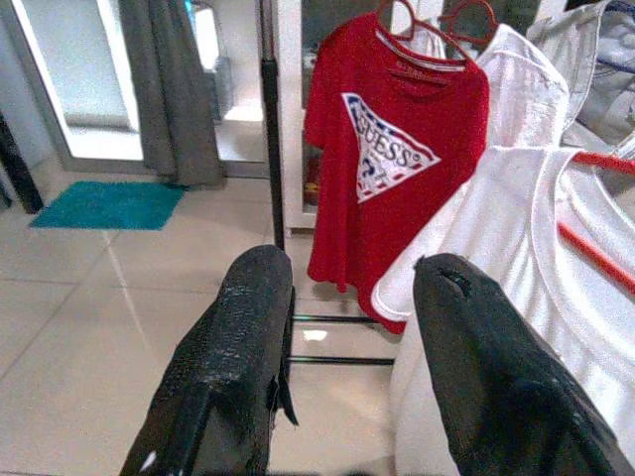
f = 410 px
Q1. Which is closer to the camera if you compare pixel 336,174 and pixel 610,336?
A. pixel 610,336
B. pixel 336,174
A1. A

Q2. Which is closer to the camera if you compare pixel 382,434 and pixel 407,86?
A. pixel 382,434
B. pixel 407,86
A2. B

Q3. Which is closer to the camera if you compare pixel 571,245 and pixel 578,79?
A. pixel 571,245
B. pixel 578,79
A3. A

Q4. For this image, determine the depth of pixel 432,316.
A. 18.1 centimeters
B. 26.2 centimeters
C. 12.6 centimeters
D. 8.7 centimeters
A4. D

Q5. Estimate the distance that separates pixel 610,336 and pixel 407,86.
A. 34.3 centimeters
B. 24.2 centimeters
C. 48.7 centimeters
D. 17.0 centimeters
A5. C

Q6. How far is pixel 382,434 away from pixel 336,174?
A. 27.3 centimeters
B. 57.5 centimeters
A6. B

